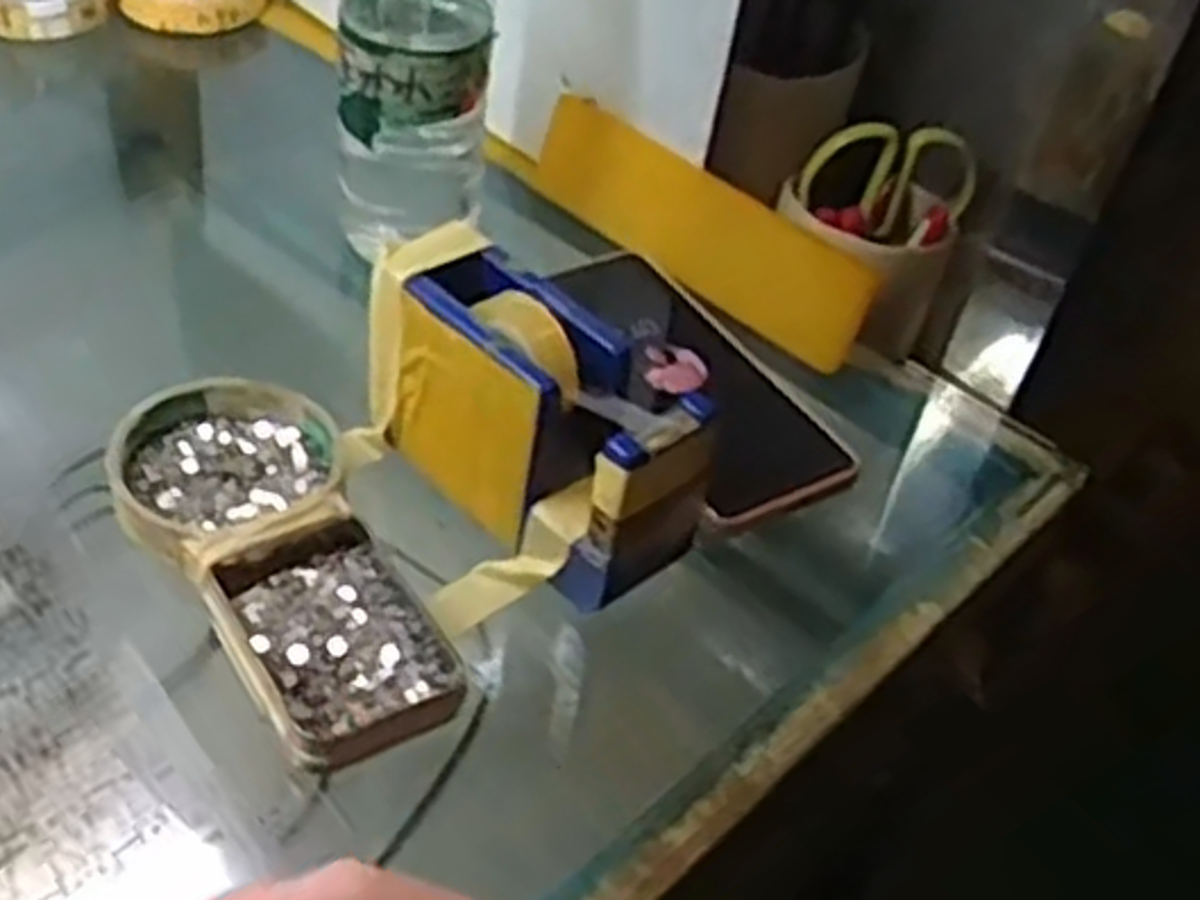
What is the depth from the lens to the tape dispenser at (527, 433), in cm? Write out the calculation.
Opposite edges: (374, 279), (691, 545)
Real size across the view: about 14.8 cm
Size in pixels = sqrt((691 - 374)^2 + (545 - 279)^2) = 414 px
Focal length: about 1370 px
Distance from the camera = focal length * real size / size in pixels = 1370 * 14.8 / 414 = 49.0 cm
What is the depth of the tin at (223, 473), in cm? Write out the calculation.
Opposite edges: (115, 514), (328, 413)
Real size across the view: about 8.7 cm
Size in pixels = sqrt((328 - 115)^2 + (514 - 413)^2) = 236 px
Distance from the camera = focal length * real size / size in pixels = 1370 * 8.7 / 236 = 50.5 cm
